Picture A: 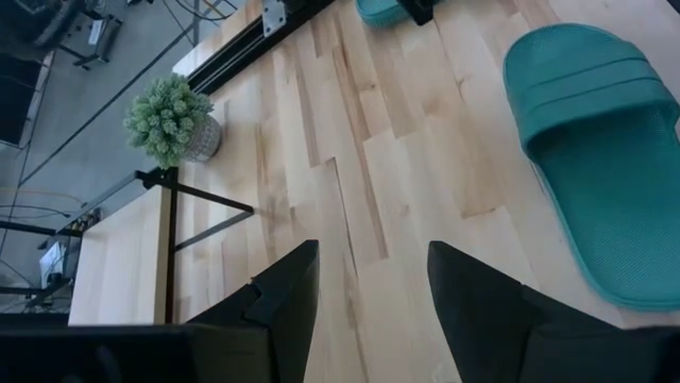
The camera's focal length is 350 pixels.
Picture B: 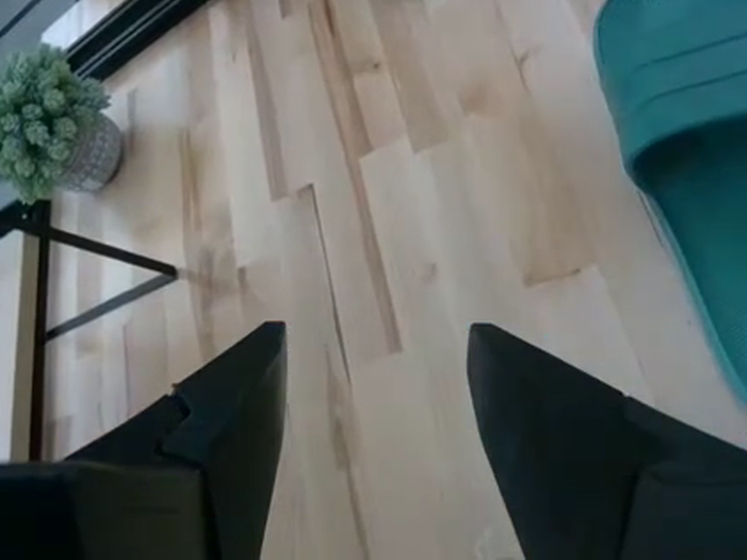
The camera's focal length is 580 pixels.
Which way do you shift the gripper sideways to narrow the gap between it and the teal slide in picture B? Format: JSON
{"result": "right"}

